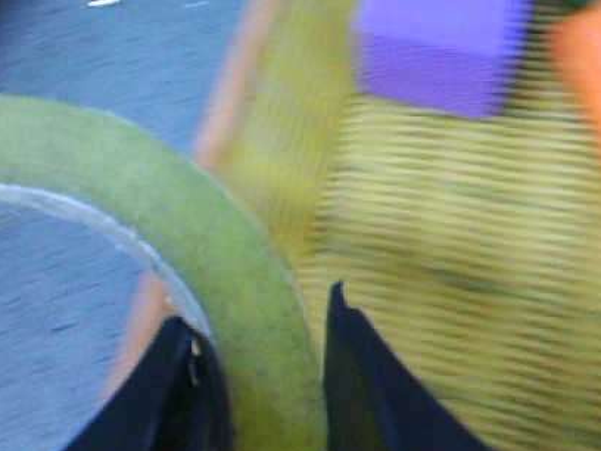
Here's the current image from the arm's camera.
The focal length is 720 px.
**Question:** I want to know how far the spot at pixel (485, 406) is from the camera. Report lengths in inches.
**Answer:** Roughly 12.3 in from the viewpoint.

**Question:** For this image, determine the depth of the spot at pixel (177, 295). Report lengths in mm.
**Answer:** The spot at pixel (177, 295) sits about 107 mm away.

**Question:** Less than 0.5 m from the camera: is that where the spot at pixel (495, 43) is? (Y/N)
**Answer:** Y

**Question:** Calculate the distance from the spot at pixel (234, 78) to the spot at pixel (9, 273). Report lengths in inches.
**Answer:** approx 5.9 in

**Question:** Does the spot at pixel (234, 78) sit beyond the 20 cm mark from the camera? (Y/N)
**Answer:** Y

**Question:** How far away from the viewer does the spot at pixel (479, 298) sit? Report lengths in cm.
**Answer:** I'd estimate 32.9 cm.

